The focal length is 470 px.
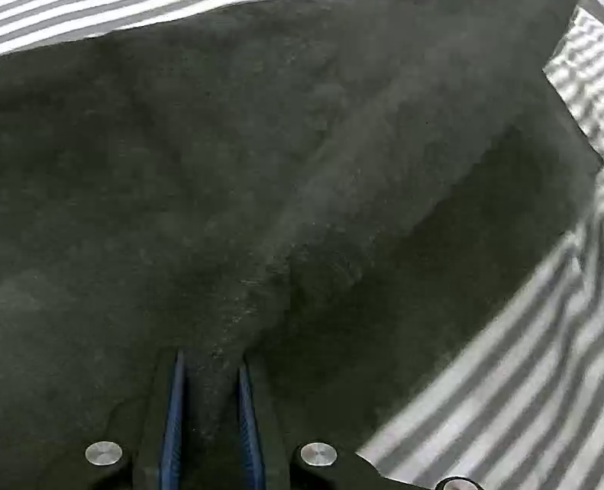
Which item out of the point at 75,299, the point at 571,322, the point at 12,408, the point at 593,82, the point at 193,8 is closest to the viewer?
the point at 12,408

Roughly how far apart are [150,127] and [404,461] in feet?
0.547

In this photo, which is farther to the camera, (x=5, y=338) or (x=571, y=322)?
(x=571, y=322)

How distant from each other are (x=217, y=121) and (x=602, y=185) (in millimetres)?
281

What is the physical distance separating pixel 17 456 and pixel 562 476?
0.679ft

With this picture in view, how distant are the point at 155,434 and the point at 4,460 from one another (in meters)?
0.069

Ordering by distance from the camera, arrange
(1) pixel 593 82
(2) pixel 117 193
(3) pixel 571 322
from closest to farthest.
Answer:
(2) pixel 117 193
(3) pixel 571 322
(1) pixel 593 82

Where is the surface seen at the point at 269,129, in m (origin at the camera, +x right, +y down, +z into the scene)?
(-0.013, -0.050, 0.198)

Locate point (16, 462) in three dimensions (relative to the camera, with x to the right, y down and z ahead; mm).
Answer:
(-80, 66, 108)

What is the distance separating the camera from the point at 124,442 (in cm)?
7.8

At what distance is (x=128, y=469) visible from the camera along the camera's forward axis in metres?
0.071

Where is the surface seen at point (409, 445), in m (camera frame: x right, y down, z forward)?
(0.044, 0.075, 0.164)

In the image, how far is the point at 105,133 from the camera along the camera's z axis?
177 mm

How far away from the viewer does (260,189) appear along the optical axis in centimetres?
18.1

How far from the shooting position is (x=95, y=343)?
0.442ft

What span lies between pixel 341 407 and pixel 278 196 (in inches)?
3.24

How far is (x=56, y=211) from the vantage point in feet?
0.505

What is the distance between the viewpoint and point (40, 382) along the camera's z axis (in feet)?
0.401

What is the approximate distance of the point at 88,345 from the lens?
0.133 meters

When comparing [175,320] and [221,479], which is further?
[175,320]

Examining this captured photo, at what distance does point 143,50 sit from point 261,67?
0.058 meters

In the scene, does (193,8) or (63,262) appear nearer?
(63,262)

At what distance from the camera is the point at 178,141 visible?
18.3cm
